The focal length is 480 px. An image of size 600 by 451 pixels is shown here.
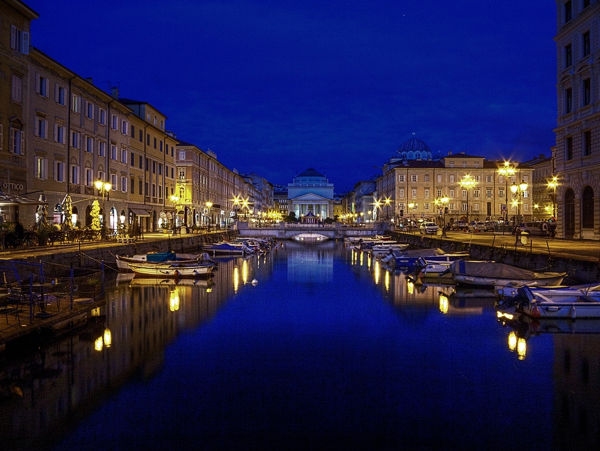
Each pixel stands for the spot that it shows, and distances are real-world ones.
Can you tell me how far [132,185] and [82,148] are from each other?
13095 mm

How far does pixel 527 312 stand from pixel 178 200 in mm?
52798

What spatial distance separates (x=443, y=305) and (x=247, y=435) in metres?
16.2

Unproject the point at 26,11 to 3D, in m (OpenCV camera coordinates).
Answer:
(-18.13, -14.18, 31.52)

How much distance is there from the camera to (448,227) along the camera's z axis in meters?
75.8

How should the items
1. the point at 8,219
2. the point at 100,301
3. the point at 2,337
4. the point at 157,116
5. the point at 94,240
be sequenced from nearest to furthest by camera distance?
the point at 2,337 → the point at 100,301 → the point at 8,219 → the point at 94,240 → the point at 157,116

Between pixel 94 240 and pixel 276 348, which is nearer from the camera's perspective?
pixel 276 348

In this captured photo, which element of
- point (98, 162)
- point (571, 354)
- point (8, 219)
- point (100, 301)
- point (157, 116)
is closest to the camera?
point (571, 354)

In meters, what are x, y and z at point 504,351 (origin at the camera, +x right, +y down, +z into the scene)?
(6.14, 3.78, 14.30)

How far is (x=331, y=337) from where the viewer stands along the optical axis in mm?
16047

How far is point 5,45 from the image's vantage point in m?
30.1

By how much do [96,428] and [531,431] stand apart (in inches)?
314

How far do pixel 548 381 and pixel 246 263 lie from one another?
116 feet

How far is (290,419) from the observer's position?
30.2 ft

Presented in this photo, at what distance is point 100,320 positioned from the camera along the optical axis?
57.6 feet

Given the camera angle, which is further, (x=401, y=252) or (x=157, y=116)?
(x=157, y=116)

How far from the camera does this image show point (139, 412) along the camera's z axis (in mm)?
9445

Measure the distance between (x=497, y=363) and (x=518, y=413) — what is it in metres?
3.66

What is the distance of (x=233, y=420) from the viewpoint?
359 inches

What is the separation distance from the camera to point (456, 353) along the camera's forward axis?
46.2 ft

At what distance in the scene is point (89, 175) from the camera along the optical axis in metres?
44.2

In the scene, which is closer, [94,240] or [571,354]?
[571,354]

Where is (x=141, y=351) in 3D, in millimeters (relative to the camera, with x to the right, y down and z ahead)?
(-4643, 3676, 13898)
